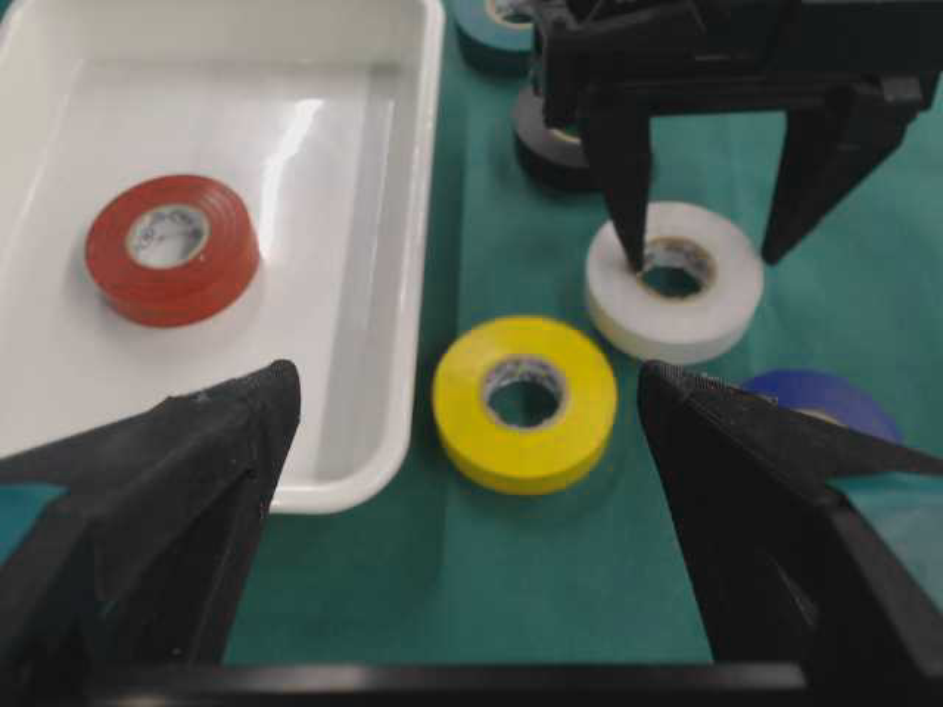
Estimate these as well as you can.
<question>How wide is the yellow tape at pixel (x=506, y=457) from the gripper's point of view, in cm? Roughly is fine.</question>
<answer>Just about 7 cm.</answer>
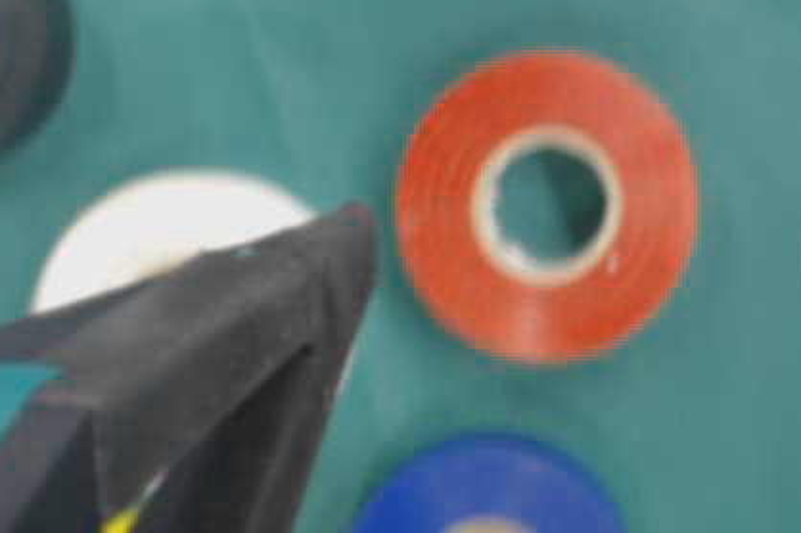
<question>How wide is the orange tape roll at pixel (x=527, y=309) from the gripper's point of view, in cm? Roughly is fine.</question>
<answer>Just about 8 cm.</answer>
